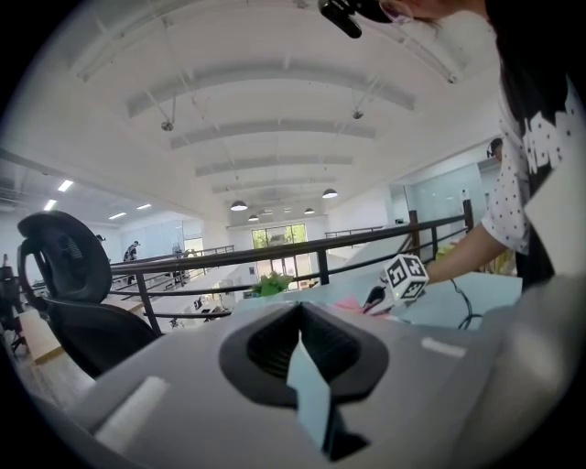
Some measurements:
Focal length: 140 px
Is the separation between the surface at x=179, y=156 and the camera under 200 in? Yes
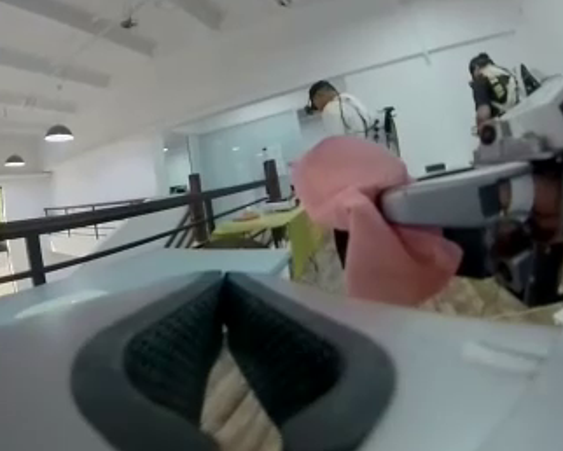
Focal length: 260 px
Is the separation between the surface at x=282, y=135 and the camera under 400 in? Yes
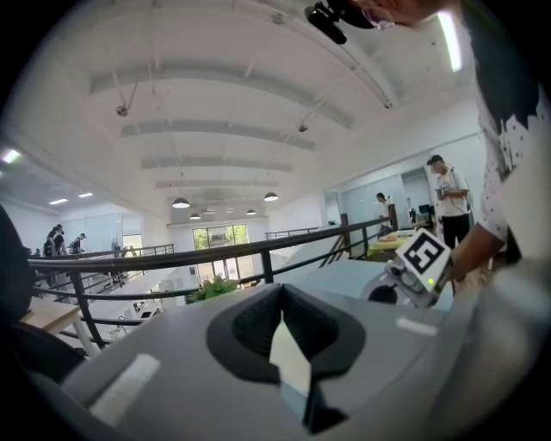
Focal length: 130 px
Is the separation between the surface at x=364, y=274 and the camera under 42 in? Yes
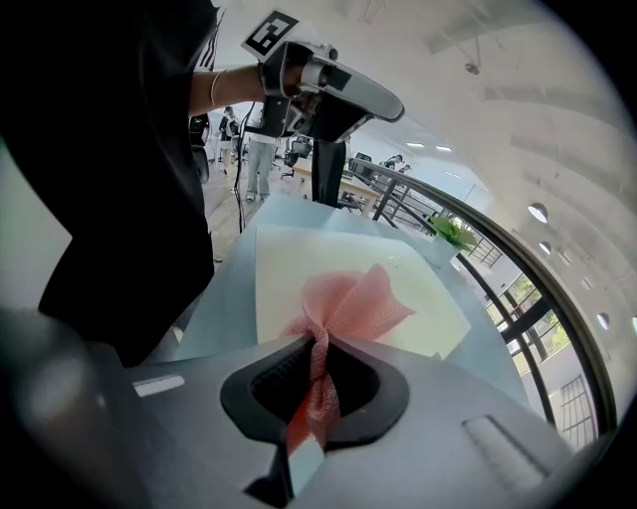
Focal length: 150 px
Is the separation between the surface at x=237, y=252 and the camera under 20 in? Yes
